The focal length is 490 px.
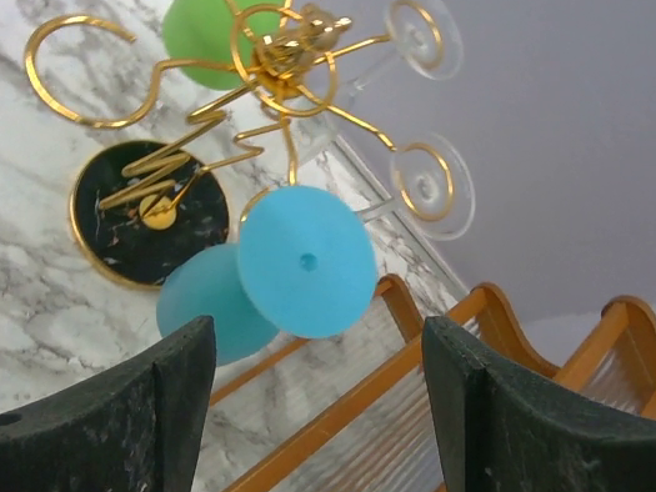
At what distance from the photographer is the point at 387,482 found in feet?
1.897

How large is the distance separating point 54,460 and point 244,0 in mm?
352

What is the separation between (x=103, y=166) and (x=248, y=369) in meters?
0.249

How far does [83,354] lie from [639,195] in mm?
577

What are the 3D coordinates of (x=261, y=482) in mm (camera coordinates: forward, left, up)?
(346, 47, -169)

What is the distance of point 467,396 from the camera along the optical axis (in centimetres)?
9.9

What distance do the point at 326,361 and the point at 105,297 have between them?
0.829 ft

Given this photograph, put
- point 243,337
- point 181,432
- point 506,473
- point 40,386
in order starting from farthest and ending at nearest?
1. point 40,386
2. point 243,337
3. point 181,432
4. point 506,473

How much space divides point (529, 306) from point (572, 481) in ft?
2.327

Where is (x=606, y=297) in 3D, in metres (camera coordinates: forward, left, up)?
(0.622, -0.361, -0.067)

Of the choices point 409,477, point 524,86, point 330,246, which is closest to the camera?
point 330,246

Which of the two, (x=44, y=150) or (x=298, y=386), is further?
(x=298, y=386)

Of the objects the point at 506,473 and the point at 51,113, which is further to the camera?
the point at 51,113

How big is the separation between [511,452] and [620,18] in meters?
0.472

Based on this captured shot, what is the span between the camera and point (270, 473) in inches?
13.81

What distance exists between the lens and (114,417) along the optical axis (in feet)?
0.261

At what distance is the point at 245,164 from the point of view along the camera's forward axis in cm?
58.9

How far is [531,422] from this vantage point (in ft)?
0.224

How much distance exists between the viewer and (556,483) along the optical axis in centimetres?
5.9

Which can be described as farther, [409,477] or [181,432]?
[409,477]

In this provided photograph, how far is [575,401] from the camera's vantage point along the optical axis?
0.080 metres

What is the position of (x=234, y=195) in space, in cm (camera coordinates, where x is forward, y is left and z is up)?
(57.0, 10.7, 5.8)

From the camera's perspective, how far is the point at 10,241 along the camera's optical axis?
1.443 feet
